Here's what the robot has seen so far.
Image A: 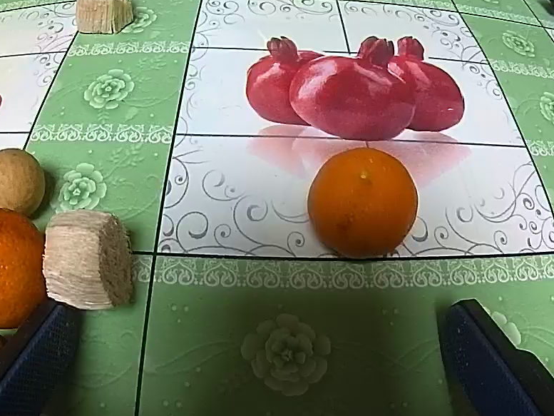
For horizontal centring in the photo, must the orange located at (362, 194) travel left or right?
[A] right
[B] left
[B]
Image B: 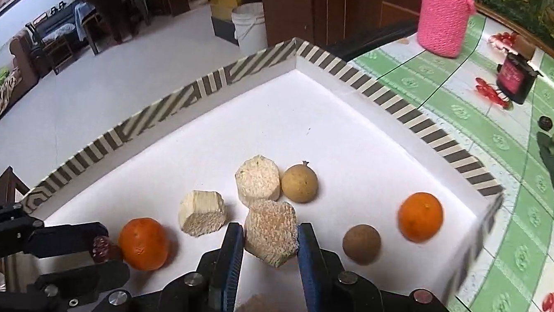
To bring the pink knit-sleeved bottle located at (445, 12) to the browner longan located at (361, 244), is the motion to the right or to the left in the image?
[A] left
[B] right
[A]
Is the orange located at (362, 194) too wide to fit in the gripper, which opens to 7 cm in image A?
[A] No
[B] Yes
[A]
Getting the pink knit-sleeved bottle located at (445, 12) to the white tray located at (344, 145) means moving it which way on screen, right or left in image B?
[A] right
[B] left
[B]
